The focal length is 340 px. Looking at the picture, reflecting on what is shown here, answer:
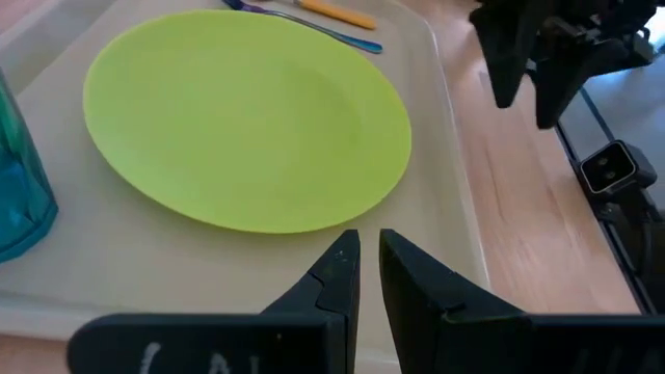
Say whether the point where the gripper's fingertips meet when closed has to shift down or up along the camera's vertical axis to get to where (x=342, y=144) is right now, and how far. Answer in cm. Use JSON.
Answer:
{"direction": "up", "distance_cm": 5.8}

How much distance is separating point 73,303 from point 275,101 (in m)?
0.209

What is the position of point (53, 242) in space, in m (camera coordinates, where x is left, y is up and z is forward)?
(0.160, -0.030, 0.189)

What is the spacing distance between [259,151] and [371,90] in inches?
5.43

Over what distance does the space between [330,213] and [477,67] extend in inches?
14.62

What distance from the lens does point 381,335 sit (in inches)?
8.21

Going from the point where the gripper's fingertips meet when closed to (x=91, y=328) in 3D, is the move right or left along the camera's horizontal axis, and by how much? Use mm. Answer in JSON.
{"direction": "left", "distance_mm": 36}

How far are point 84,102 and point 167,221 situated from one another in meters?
0.105

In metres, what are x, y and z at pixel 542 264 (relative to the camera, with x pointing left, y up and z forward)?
(-0.179, -0.064, 0.287)

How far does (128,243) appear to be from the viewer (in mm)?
200

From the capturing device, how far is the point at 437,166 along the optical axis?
1.055 ft

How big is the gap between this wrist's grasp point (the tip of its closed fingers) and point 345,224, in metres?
0.143

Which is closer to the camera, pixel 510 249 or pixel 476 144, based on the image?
pixel 510 249

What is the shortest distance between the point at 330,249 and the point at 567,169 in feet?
1.332

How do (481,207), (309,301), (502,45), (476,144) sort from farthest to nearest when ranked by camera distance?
(476,144) > (481,207) > (502,45) > (309,301)

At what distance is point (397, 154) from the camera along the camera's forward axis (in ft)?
0.945

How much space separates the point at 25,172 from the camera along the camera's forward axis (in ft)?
0.542

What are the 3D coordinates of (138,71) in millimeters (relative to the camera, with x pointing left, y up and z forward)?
(157, 95, 266)

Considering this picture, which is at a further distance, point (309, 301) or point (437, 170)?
point (437, 170)

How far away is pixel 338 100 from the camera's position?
326 millimetres

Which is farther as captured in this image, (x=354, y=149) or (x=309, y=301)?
(x=354, y=149)

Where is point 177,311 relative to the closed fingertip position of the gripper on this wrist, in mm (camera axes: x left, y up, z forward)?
(98, -48, 76)

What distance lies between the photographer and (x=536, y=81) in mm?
292

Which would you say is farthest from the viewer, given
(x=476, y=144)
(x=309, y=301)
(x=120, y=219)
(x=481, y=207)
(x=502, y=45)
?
(x=476, y=144)

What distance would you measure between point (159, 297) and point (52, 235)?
2.86 inches

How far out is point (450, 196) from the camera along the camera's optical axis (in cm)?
30.2

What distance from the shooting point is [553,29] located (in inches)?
10.76
